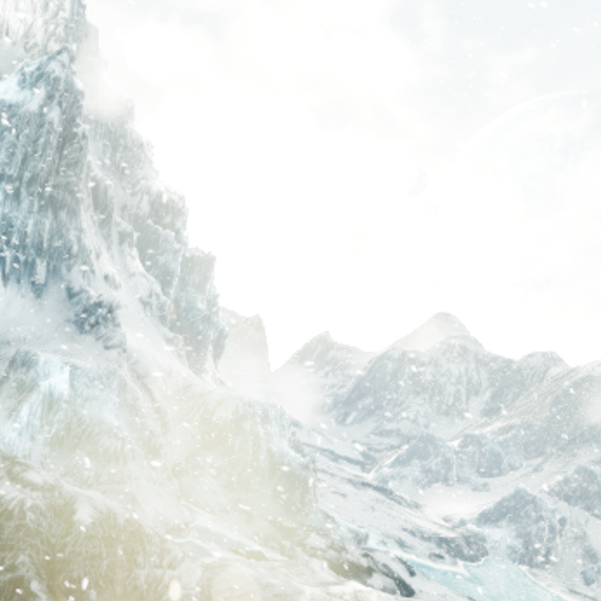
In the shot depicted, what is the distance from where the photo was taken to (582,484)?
5498cm

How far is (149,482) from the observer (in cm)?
2058

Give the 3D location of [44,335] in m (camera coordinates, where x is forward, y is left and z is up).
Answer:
(24.83, 12.07, -1.69)

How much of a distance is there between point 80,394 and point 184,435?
7.66 metres

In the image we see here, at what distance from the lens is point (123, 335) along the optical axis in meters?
25.7

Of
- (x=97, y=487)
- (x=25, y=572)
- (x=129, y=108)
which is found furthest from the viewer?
(x=129, y=108)

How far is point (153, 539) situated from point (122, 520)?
925 millimetres

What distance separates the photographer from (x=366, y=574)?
2288 centimetres

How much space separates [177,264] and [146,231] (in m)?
3.62

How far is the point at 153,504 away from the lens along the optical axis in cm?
1928

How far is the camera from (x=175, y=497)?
22.9m

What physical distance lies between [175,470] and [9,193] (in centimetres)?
1585

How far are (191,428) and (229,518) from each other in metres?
5.14

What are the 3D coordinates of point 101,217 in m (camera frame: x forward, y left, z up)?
(37.20, 13.61, 5.42)

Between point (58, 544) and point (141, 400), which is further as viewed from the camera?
point (141, 400)

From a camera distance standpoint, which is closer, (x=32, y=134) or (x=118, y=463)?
(x=118, y=463)

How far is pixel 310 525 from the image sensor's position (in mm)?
25311

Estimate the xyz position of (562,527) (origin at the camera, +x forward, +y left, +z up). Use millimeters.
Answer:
(50619, -23455, -20876)

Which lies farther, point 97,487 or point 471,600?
point 471,600

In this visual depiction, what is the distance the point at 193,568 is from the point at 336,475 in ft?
128

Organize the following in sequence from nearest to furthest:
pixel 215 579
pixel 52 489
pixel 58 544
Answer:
pixel 58 544
pixel 52 489
pixel 215 579

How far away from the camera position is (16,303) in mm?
25279

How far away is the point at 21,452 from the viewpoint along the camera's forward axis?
17.5m
